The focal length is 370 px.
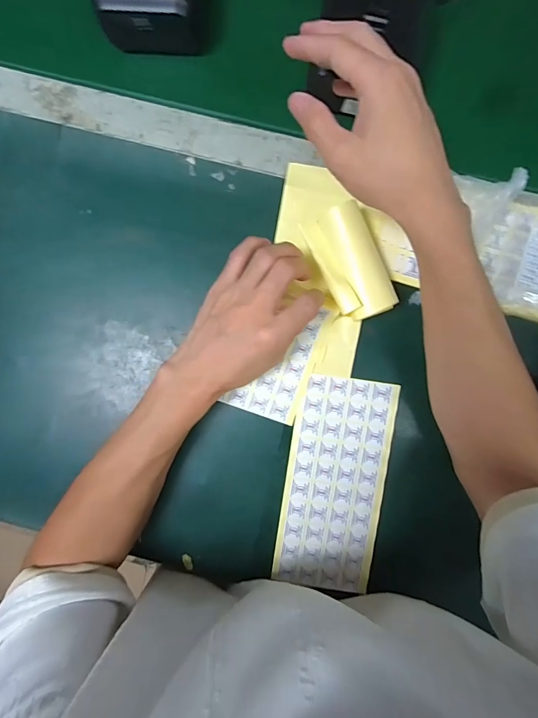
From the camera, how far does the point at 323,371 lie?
361mm

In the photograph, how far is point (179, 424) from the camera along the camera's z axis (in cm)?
31.3

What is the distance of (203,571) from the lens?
0.374m

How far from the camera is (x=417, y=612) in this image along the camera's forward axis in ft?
0.962

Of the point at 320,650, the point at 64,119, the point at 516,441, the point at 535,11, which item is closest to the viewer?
the point at 320,650

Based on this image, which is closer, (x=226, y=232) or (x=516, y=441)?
(x=516, y=441)

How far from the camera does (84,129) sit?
0.357 m

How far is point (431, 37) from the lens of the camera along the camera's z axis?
23.59 inches

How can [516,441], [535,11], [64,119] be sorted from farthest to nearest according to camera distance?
[535,11] > [64,119] > [516,441]

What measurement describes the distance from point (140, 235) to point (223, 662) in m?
0.353

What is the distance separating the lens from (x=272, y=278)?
0.282 meters

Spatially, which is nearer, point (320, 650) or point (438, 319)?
point (320, 650)

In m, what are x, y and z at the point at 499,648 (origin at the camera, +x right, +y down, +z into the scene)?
(0.142, 0.177, 0.229)

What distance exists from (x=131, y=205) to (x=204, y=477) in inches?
10.82

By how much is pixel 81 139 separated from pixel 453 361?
15.44 inches

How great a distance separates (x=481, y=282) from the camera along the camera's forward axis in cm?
26.1

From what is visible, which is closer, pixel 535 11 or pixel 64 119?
pixel 64 119

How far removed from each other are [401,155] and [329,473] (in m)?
0.274

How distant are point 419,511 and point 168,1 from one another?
49.3 centimetres

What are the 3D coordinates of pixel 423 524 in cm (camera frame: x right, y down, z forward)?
(14.1, 15.1, 34.1)

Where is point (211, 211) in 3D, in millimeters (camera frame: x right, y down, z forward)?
(-56, -143, 361)

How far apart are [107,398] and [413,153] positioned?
1.064 feet

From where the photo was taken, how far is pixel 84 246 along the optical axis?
0.362 m
